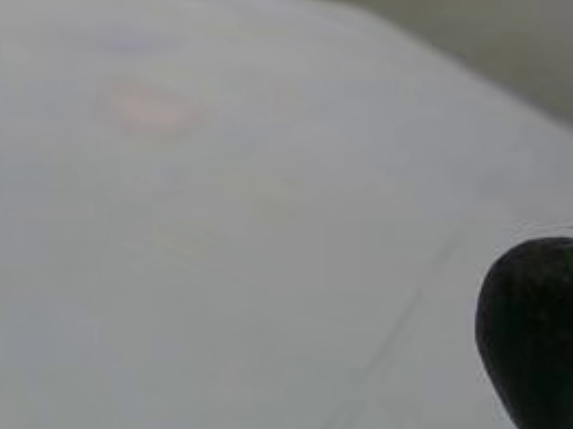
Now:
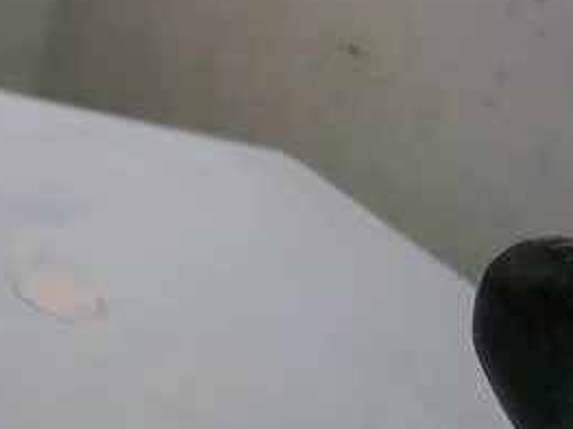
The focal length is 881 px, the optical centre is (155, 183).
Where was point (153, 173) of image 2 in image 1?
[230, 22]
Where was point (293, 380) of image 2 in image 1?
[384, 191]
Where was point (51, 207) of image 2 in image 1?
[132, 46]
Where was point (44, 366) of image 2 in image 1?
[140, 170]
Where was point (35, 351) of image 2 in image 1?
[131, 158]
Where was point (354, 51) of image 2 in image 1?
out of view
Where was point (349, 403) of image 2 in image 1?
[441, 213]
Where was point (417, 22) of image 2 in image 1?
out of view
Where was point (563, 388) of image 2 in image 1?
on the gripper
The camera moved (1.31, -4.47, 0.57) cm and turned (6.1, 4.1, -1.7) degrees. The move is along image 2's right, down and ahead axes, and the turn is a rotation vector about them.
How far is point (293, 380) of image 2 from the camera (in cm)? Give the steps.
Match in image 1: (384, 191)
Lens distortion: small
Without the rotation = (384, 191) rotated by (-6.1, -4.1, 1.7) degrees = (317, 290)
Parallax in y = 290 − 380 = -90 px
Pixels from centre = 290 − 183 = 107 px
Depth = (focal length × move down − pixels from centre × move ahead) ÷ parallax = (881 × (-4.47) − 107 × 0.57) ÷ (-90) = (-3938.07 − 60.99) ÷ (-90) = -3999.06 ÷ (-90) = 44.4 cm
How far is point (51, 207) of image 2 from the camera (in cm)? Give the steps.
Match in image 1: (132, 46)
Lens distortion: small
Without the rotation = (132, 46) rotated by (-6.1, -4.1, 1.7) degrees = (72, 139)
Parallax in y = 139 − 207 = -68 px
Pixels from centre = 139 − 183 = -44 px
Depth = (focal length × move down − pixels from centre × move ahead) ÷ parallax = (881 × (-4.47) − (-44) × 0.57) ÷ (-68) = (-3938.07 − (-25.08)) ÷ (-68) = -3912.99 ÷ (-68) = 57.5 cm
